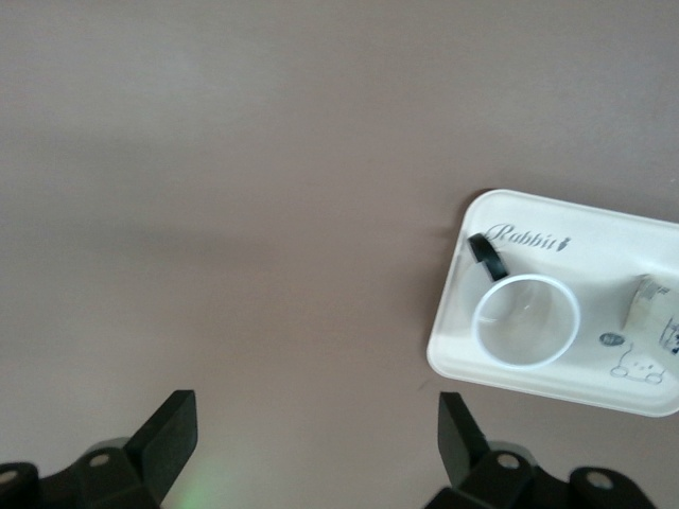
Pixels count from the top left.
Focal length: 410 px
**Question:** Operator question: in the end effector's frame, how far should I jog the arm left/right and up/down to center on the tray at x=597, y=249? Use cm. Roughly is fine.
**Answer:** 28 centimeters to the right, then 5 centimeters up

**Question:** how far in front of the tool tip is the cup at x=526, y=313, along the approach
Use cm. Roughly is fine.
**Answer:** 28 centimeters

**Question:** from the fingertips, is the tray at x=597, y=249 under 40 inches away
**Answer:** yes

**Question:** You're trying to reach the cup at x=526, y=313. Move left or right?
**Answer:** right

